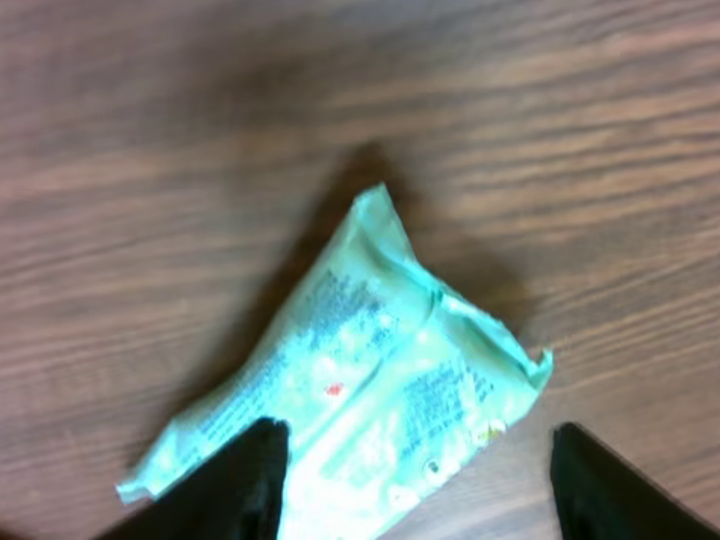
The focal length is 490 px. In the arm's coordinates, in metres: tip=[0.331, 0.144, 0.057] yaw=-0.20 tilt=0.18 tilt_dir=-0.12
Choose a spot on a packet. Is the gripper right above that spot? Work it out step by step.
Packet: at (394, 374)
Going straight down, the gripper lands at: (397, 342)
Gap right in the picture: about -0.001 m
Gap up in the picture: about -0.010 m
Picture right, in the arm's axes = (cos(yaw), sin(yaw)) = (cos(-0.20), sin(-0.20)) = (0.980, -0.199)
Picture up, in the arm's axes = (-sin(yaw), cos(yaw)) = (0.199, 0.980)
Move = gap right * picture right + gap up * picture up = -0.001 * (0.980, -0.199) + (-0.010) * (0.199, 0.980) = (-0.003, -0.010) m
Target = tip + move = (0.331, 0.144) + (-0.003, -0.010) = (0.328, 0.134) m
Distance to move = sqrt((-0.003)^2 + (-0.010)^2) = 0.010 m
Lined up (within 0.02 m)? 0.010 < 0.02, so yes
